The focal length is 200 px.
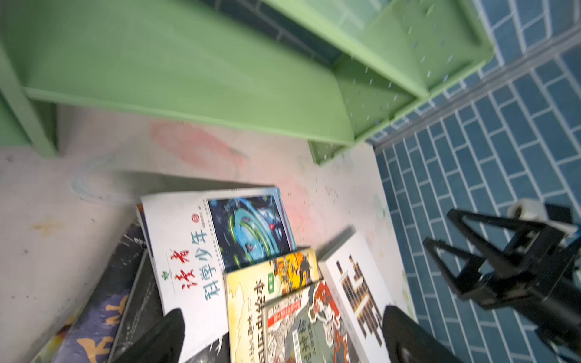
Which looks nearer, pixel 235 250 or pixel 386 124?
pixel 235 250

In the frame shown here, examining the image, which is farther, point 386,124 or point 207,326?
point 386,124

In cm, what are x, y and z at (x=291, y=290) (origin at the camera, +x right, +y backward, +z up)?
(1.3, -38.0, -16.7)

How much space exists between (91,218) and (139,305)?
12.5 centimetres

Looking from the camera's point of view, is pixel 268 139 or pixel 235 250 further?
pixel 268 139

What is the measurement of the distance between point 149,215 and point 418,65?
0.495 metres

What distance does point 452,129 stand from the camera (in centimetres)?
66.4

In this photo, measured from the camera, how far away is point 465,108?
0.641m

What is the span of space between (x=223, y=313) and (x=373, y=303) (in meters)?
0.379

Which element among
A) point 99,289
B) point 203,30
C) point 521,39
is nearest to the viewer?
point 99,289

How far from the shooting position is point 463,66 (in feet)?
1.065

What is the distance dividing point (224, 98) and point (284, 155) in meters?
0.236

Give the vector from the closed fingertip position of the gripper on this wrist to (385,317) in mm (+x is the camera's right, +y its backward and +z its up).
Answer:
(48, -1, -4)

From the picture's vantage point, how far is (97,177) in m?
0.272

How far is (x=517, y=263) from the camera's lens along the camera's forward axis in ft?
0.650

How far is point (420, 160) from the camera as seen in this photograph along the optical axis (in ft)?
2.406

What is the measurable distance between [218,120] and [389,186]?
0.751 m

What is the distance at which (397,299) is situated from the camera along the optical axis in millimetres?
602

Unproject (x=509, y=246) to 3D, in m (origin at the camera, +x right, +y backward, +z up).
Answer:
(0.235, -0.211, -0.050)

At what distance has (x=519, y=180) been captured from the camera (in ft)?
1.750

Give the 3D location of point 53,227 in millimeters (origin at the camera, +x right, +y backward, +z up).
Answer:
(-266, -234, -34)

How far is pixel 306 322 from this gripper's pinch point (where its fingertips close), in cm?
34.1

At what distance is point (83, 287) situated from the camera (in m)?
0.234

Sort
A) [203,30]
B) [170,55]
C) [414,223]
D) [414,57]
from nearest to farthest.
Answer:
[170,55] → [203,30] → [414,57] → [414,223]

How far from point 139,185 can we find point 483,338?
2.936ft

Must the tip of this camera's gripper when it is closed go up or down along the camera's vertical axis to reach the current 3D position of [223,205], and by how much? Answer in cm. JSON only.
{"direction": "up", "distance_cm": 3.4}

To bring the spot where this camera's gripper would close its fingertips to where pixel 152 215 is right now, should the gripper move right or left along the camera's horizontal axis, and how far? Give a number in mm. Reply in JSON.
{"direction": "left", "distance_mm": 159}
